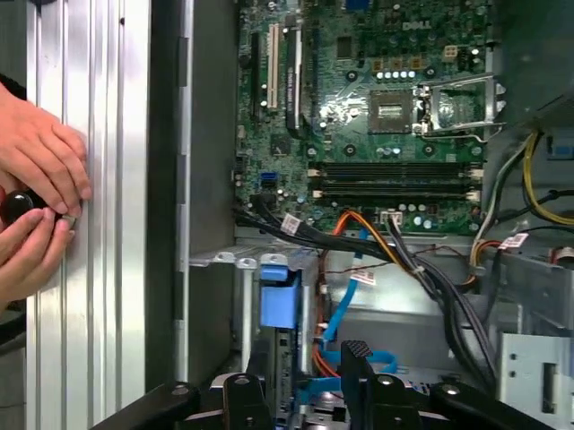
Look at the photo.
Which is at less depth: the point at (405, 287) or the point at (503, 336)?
point at (503, 336)

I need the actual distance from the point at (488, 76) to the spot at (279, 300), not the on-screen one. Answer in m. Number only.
0.273

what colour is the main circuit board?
The main circuit board is green.

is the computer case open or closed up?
It's open, with the insides exposed.

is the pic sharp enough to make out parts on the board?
Yes, larger parts, slightly soft

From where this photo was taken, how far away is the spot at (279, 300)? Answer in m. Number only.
0.233

